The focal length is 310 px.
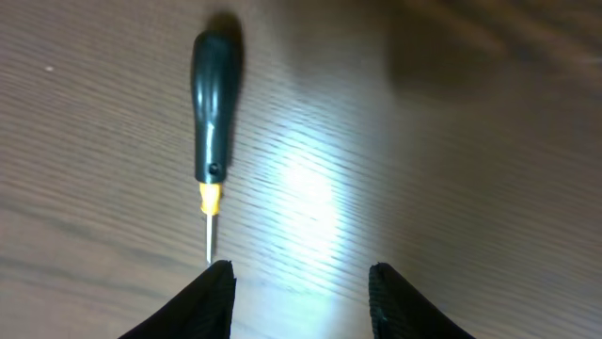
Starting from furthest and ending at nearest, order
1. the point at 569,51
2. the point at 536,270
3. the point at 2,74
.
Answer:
1. the point at 536,270
2. the point at 2,74
3. the point at 569,51

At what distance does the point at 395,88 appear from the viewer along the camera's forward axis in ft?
0.493

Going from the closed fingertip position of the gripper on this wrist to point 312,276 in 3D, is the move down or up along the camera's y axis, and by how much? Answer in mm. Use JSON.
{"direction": "down", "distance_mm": 40}

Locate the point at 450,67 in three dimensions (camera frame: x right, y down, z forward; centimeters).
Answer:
(6.9, -4.8, 14.3)

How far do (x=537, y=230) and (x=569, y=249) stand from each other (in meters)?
0.025

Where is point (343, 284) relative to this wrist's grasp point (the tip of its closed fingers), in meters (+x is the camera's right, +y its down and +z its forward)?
(0.029, 0.046, 0.116)

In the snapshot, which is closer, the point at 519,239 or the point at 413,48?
the point at 413,48

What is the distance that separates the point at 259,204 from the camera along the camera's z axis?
0.617 ft

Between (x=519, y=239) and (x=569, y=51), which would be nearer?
(x=569, y=51)

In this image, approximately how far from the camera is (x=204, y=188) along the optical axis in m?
0.171

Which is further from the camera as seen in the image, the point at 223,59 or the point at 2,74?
the point at 2,74

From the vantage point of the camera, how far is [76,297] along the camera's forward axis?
0.245m

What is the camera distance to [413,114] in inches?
6.10

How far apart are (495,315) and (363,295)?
0.093m

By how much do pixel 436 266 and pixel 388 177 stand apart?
0.074 m

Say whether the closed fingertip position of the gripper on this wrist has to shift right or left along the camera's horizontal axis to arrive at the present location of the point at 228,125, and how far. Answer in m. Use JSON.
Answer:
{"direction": "left", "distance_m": 0.037}

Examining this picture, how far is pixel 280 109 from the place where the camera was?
0.527ft

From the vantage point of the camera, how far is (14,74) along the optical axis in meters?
0.166

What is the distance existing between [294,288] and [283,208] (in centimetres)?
6.8

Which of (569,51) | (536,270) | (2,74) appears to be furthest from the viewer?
(536,270)

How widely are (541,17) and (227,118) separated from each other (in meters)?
0.148

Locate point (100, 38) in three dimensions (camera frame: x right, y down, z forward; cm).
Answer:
(-10.3, -6.7, 15.3)

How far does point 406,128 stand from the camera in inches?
6.24

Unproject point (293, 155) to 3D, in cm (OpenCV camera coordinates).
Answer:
(-0.5, -0.8, 17.1)

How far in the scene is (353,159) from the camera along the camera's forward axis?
16.9 cm

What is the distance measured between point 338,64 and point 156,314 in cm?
12.7

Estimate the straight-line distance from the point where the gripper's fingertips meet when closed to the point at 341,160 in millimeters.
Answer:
87
